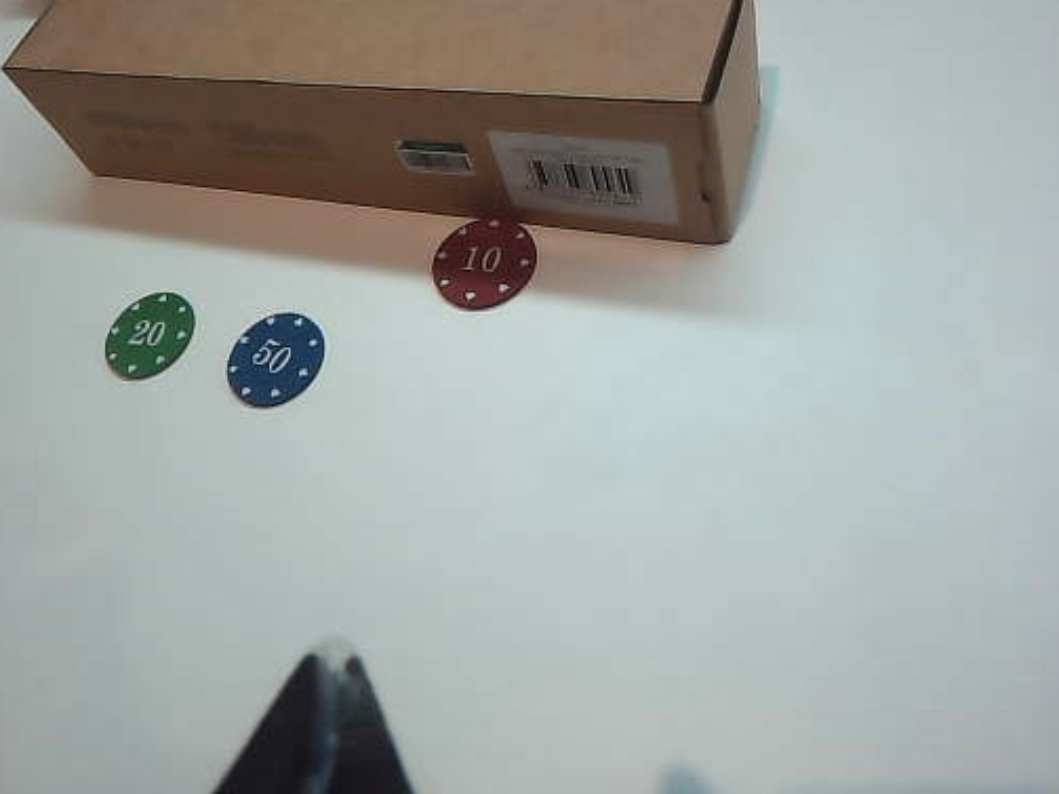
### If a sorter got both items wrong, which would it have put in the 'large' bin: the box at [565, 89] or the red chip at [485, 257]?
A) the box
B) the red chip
B

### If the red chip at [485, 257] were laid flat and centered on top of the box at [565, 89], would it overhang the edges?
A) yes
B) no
B

